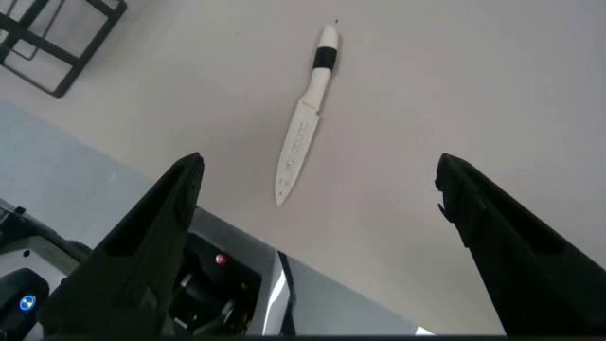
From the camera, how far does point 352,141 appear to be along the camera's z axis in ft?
1.07

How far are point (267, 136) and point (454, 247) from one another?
0.715 ft

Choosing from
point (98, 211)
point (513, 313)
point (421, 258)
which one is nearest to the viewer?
point (513, 313)

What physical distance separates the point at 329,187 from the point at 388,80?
12.9 cm

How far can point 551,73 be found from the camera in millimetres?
308

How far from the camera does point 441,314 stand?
0.944 feet

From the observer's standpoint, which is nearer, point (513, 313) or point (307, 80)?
point (513, 313)

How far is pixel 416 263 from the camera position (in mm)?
298

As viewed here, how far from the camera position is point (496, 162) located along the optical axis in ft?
0.99

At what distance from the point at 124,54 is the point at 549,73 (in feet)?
1.57

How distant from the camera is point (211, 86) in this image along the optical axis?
0.36 meters

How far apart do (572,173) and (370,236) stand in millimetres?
197

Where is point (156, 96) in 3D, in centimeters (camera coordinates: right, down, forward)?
(-17.4, -8.8, 37.1)

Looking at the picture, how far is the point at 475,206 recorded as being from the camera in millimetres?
94

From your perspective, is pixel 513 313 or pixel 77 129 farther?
pixel 77 129

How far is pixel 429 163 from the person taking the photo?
310 mm

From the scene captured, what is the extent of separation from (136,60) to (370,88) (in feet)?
0.94

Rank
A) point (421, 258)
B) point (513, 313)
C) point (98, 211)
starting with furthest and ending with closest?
point (98, 211) → point (421, 258) → point (513, 313)

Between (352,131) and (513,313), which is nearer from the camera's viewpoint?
(513,313)

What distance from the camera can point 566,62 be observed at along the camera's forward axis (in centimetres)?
30.7

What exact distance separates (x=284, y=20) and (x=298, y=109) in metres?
0.11

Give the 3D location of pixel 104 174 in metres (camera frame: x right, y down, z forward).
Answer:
(-0.756, 0.020, 1.183)

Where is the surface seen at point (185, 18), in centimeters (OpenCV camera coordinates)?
(-14.4, -18.6, 38.0)
